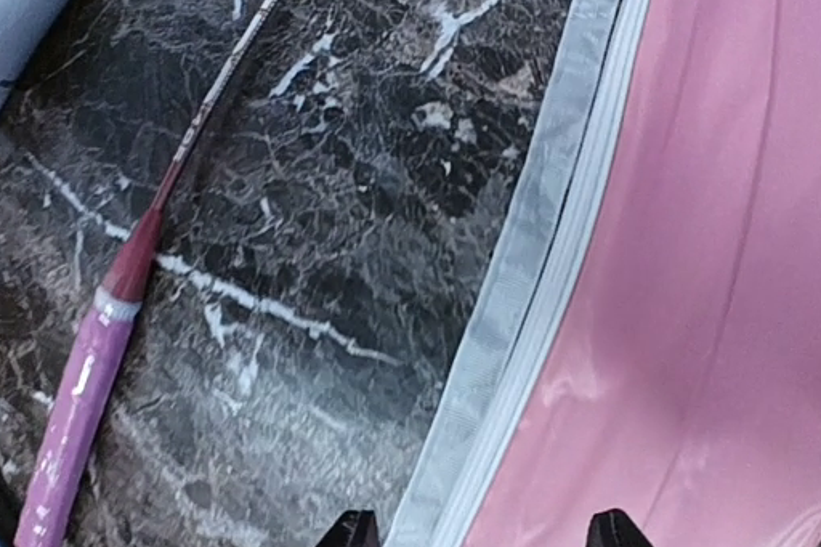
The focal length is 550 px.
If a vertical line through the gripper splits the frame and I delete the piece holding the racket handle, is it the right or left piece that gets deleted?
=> Left.
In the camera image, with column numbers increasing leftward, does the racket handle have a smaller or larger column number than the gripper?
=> Larger.
